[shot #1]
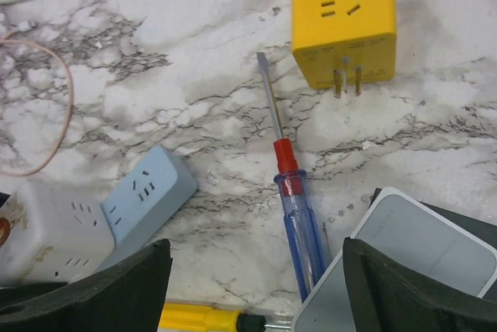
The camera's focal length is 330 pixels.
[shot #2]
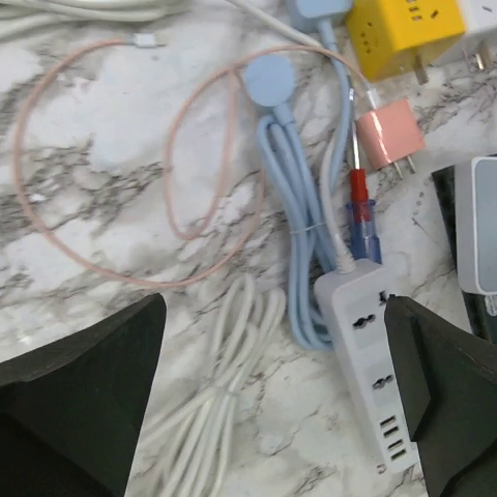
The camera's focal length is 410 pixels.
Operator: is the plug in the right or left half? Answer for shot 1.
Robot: Right
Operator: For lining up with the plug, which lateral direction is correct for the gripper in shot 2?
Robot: Right
